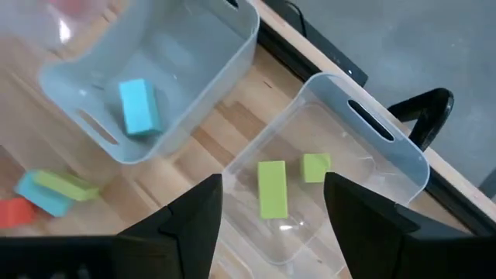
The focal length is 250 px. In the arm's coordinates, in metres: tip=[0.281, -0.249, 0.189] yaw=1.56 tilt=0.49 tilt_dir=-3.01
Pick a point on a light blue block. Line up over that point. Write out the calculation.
Light blue block: pixel (54, 202)
Where the gripper would land: (273, 176)
Offset right in the image ≈ -0.264 m
Offset up in the image ≈ -0.034 m
Image right, in the arm's axes = (cos(yaw), sin(yaw)) = (cos(1.56), sin(1.56)) = (0.011, 1.000)
Image up, in the arm's axes = (-sin(yaw), cos(yaw)) = (-1.000, 0.011)
Move = offset right · image right + offset up · image up = -0.264 · (0.011, 1.000) + (-0.034) · (-1.000, 0.011) = (0.031, -0.264) m
Goal = tip + move = (0.281, -0.249) + (0.031, -0.264) = (0.312, -0.513) m
Length of the move = √(0.031² + (-0.264)²) = 0.266 m
Lined up before moving (within 0.02 m)? 0.266 ≥ 0.02, so no
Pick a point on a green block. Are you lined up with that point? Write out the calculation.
Green block: pixel (273, 191)
Where the gripper would land: (273, 176)
Offset right in the image ≈ -0.001 m
Offset up in the image ≈ -0.016 m
Image right, in the arm's axes = (cos(yaw), sin(yaw)) = (cos(1.56), sin(1.56)) = (0.011, 1.000)
Image up, in the arm's axes = (-sin(yaw), cos(yaw)) = (-1.000, 0.011)
Move = offset right · image right + offset up · image up = -0.001 · (0.011, 1.000) + (-0.016) · (-1.000, 0.011) = (0.016, -0.001) m
Goal = tip + move = (0.281, -0.249) + (0.016, -0.001) = (0.297, -0.250) m
Length of the move = √(0.016² + (-0.001)²) = 0.016 m
Lined up (within 0.02 m)? 0.016 < 0.02, so yes
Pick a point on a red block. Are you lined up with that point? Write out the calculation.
Red block: pixel (16, 208)
Where the gripper would land: (273, 176)
Offset right in the image ≈ -0.299 m
Offset up in the image ≈ -0.039 m
Image right, in the arm's axes = (cos(yaw), sin(yaw)) = (cos(1.56), sin(1.56)) = (0.011, 1.000)
Image up, in the arm's axes = (-sin(yaw), cos(yaw)) = (-1.000, 0.011)
Move = offset right · image right + offset up · image up = -0.299 · (0.011, 1.000) + (-0.039) · (-1.000, 0.011) = (0.036, -0.299) m
Goal = tip + move = (0.281, -0.249) + (0.036, -0.299) = (0.317, -0.548) m
Length of the move = √(0.036² + (-0.299)²) = 0.301 m
Lined up (within 0.02 m)? 0.301 ≥ 0.02, so no
